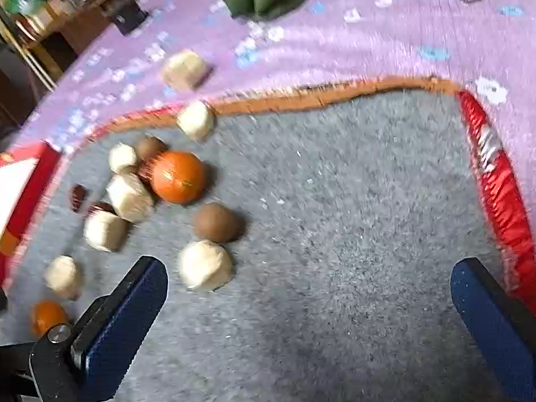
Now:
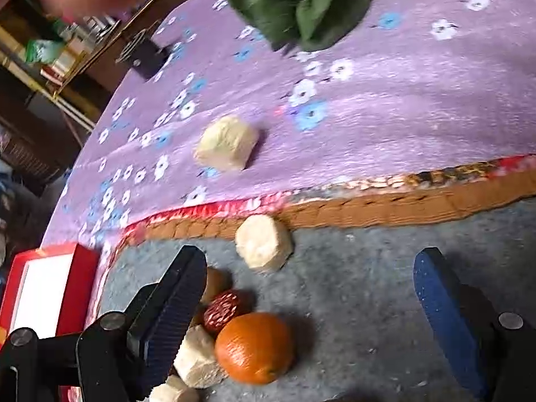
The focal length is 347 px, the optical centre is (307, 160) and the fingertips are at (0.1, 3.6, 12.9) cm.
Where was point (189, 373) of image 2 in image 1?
[121, 203]
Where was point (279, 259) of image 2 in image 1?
[203, 130]
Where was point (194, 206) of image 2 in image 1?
[152, 109]
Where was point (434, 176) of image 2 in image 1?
[312, 87]
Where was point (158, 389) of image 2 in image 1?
[96, 215]
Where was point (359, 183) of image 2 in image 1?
[265, 90]
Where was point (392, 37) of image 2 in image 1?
[316, 17]
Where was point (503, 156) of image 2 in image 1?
[359, 78]
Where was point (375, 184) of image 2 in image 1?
[275, 91]
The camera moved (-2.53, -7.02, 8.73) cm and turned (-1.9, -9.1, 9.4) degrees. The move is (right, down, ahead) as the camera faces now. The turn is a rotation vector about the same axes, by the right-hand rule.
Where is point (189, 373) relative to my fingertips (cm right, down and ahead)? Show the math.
Same point in image 1: (121, 203)
Lens distortion: too large to triangulate
Depth by eye ≈ 14.1 cm
Right of the camera ≈ -5.8 cm
Down from the camera ≈ 10.5 cm
Offset = (right, down, depth) - fingertips = (-5.8, 10.5, 14.1) - (0.1, 3.6, 12.9) = (-5.9, 6.9, 1.2) cm
Is that point where the fingertips would close? no
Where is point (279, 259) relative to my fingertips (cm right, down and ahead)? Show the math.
Same point in image 1: (203, 130)
Lens distortion: small
Without the rotation = (203, 130) rotated by (1.9, 9.1, -9.4) degrees = (256, 132)
Disparity in y = 132 - 259 = -127 px
Pixels from centre = 132 - 160 = -28 px
Depth = (focal length × move down - pixels from centre × move ahead) / disparity = (347 × (-7.02) - (-28) × 8.73) / (-127) = (-2435.94 - (-244.44)) / (-127) = -2191.5 / (-127) = 17.3 cm
Right of the camera ≈ -1.4 cm
Down from the camera ≈ 5.1 cm
Offset = (right, down, depth) - fingertips = (-1.4, 5.1, 17.3) - (0.1, 3.6, 12.9) = (-1.5, 1.5, 4.4) cm
Is that point where the fingertips would close? no
